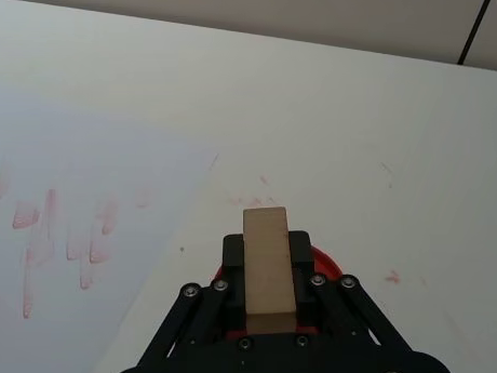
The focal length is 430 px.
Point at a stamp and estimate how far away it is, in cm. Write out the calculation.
Location: (266, 269)
Edges: (245, 271), (291, 269)
Span in the image = sqrt((291 - 245)^2 + (271 - 269)^2) = 46 px
True span ≈ 1.6 cm
Depth = focal length * true span / span in the image = 430 * 1.6 / 46 = 15.0 cm
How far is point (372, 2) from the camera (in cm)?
37.5
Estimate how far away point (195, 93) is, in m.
0.327
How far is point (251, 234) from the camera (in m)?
0.157
